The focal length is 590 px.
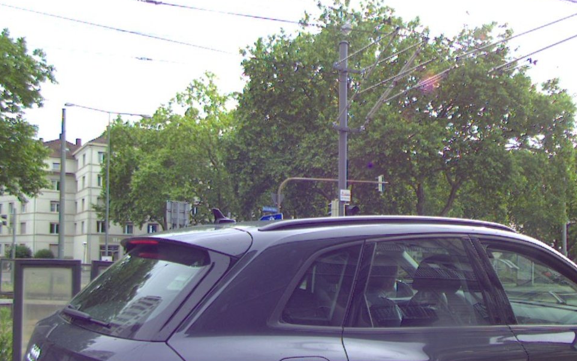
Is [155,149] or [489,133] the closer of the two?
[489,133]

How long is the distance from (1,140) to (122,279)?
32.3 meters

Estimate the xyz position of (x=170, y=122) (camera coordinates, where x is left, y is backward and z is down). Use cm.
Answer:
(1066, -5440, -497)

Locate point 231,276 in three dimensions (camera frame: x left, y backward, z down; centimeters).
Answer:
(21, -221, 35)

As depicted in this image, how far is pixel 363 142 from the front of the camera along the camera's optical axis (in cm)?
3756

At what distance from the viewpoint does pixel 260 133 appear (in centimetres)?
5333

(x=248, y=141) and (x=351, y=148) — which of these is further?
(x=248, y=141)

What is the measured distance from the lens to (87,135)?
80538mm

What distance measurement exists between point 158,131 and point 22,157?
32.0 m

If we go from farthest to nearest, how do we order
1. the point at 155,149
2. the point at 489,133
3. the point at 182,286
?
1. the point at 155,149
2. the point at 489,133
3. the point at 182,286

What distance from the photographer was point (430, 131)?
3634cm

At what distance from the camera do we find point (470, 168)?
43.9 m

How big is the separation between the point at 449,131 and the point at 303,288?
36.2 m

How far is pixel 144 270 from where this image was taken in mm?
2833

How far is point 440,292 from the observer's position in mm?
3037

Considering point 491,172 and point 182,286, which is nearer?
point 182,286

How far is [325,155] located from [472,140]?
34.4 ft

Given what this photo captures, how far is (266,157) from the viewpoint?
4579 centimetres

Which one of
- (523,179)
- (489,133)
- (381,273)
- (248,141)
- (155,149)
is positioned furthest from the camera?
(155,149)

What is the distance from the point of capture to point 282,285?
2.21 meters

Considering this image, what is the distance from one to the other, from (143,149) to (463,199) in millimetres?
42785

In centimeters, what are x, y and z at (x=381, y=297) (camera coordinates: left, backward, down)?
(-58, -361, 70)

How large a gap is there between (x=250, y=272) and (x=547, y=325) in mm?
1561
